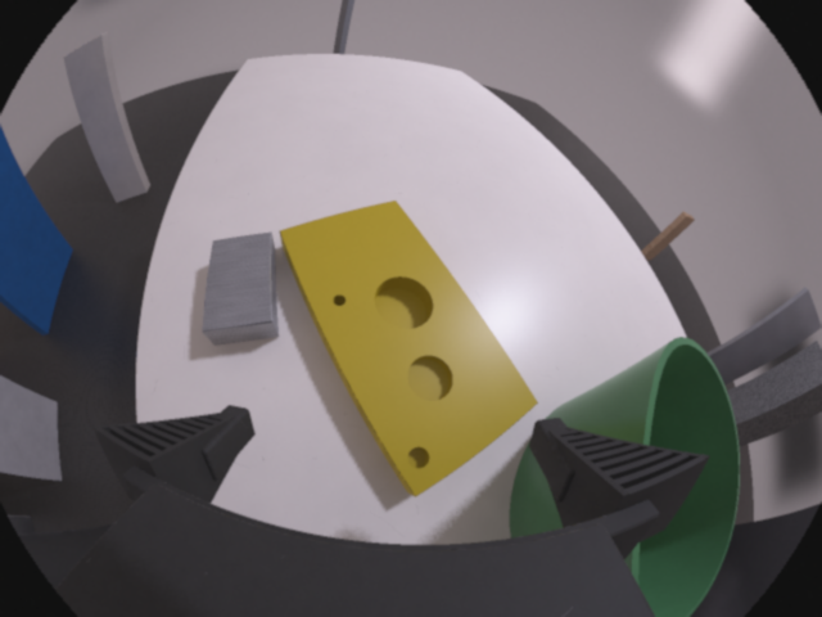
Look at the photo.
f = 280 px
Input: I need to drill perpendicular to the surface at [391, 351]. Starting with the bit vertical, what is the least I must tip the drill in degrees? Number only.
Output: 0
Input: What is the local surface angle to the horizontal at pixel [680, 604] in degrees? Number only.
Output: 86
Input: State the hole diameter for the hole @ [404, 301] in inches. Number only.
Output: 1.5
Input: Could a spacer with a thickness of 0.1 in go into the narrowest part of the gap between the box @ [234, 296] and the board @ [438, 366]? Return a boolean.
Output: true
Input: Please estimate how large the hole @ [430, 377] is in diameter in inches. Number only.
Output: 1.1
